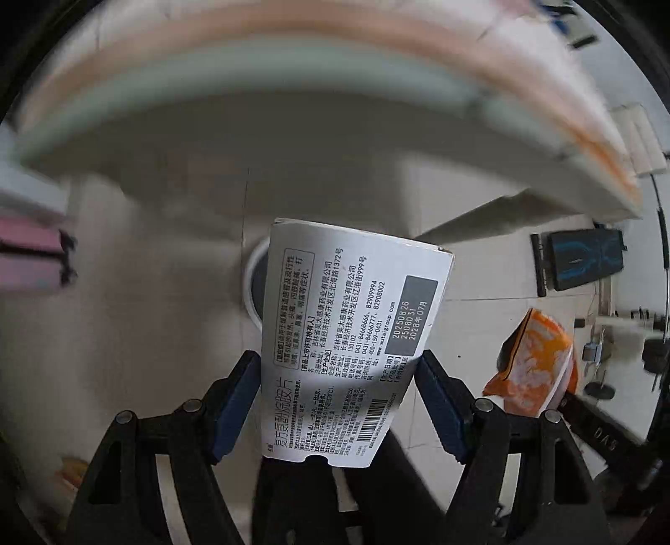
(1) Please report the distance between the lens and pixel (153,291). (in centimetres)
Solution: 59.9 cm
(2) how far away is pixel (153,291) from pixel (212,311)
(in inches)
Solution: 7.8 in
